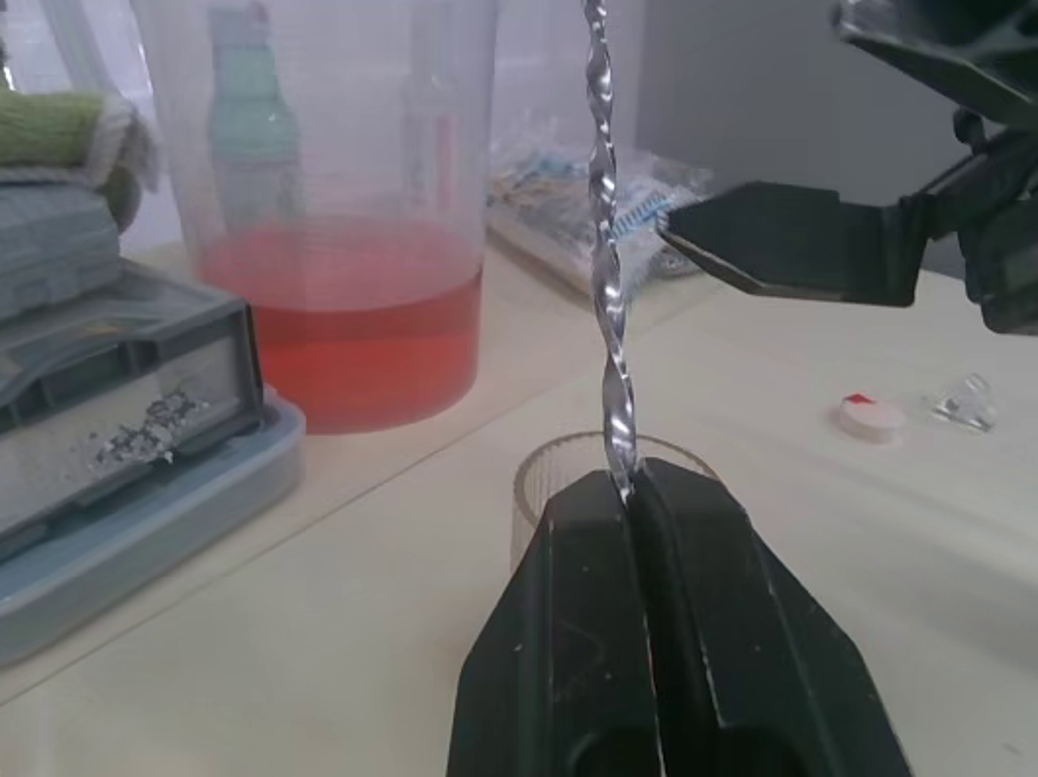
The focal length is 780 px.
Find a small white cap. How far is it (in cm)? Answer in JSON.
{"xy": [874, 420], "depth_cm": 45.4}
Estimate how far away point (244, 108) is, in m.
0.342
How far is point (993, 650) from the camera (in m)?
0.314
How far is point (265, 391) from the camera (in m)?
0.392
